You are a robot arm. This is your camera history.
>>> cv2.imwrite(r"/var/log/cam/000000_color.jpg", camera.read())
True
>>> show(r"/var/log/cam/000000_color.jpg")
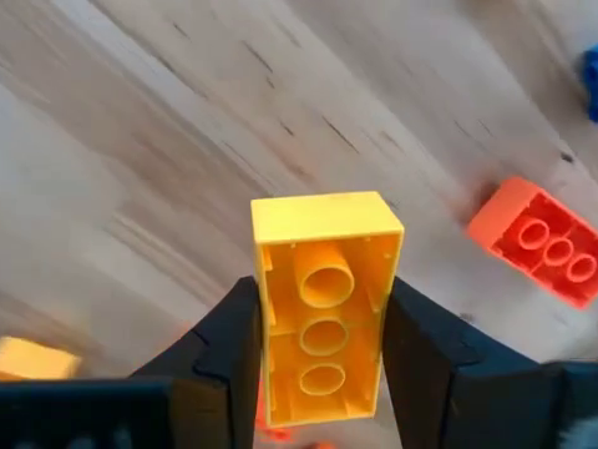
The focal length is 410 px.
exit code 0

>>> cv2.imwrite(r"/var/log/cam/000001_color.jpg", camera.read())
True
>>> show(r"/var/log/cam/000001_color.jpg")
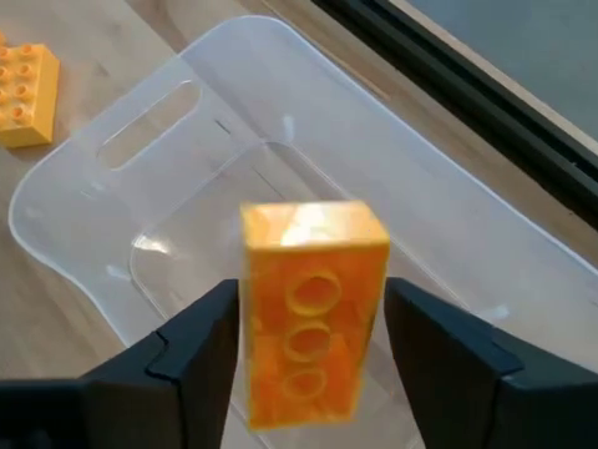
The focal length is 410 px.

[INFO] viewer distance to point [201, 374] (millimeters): 69
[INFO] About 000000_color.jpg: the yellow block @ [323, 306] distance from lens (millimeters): 94
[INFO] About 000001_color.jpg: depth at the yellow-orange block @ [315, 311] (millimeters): 95
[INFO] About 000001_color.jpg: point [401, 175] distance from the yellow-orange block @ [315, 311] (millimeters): 160
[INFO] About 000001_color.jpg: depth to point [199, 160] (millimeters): 242
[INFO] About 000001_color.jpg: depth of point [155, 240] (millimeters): 226
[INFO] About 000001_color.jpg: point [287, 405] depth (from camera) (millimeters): 107
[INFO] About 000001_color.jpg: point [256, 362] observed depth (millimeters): 99
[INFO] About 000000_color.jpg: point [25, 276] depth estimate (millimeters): 172
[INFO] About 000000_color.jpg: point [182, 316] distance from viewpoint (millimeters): 191
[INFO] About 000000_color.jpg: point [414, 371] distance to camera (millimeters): 76
